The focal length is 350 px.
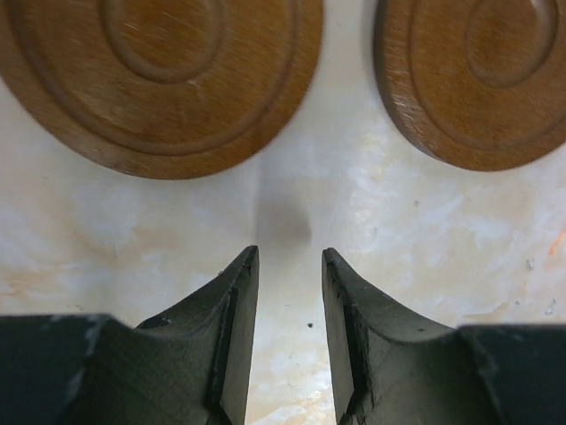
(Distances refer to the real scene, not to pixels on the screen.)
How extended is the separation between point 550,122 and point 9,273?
0.239 metres

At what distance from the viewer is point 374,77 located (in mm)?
140

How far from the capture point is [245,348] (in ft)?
0.364

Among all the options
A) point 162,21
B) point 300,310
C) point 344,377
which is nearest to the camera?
point 344,377

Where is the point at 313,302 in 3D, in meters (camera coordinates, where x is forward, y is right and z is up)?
(0.174, 0.015, -0.045)

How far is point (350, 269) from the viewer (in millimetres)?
117

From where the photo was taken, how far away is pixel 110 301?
157 millimetres

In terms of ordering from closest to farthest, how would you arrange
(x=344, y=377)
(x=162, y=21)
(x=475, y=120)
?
1. (x=344, y=377)
2. (x=162, y=21)
3. (x=475, y=120)

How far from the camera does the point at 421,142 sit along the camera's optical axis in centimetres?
14.3

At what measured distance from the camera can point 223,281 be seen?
105mm

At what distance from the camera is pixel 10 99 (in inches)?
4.88

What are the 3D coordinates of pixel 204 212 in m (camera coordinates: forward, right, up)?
(0.149, -0.033, 0.000)

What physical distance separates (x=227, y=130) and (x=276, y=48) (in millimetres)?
34

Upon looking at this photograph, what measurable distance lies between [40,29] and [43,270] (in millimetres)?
93

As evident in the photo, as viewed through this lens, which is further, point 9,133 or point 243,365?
point 9,133

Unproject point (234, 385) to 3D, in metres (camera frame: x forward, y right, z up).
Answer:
(0.089, -0.012, -0.044)

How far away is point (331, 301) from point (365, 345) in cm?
4.9

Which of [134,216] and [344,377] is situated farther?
[134,216]

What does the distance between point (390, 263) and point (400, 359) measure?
0.429 feet

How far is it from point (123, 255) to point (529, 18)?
0.628 ft

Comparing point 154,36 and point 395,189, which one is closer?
point 154,36

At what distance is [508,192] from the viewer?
16.9 centimetres

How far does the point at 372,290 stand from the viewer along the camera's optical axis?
9.7 centimetres
